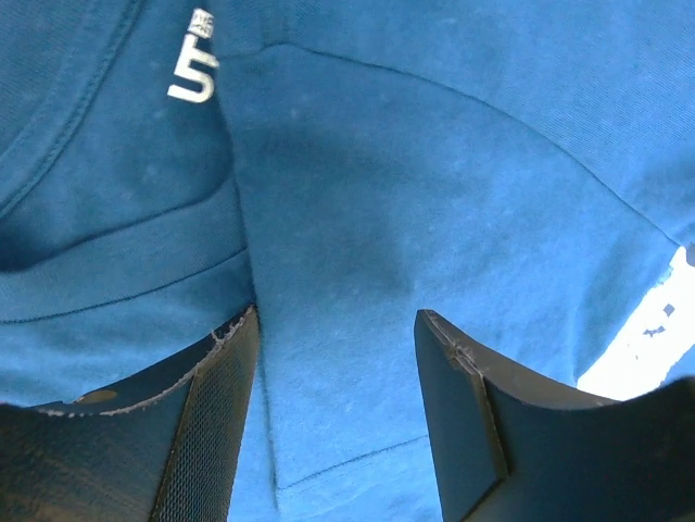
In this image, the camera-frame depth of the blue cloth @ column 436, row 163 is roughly 14 cm.
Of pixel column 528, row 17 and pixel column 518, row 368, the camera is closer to pixel column 518, row 368.
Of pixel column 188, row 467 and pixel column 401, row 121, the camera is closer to pixel column 188, row 467.
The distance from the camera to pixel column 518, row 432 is 6 cm.
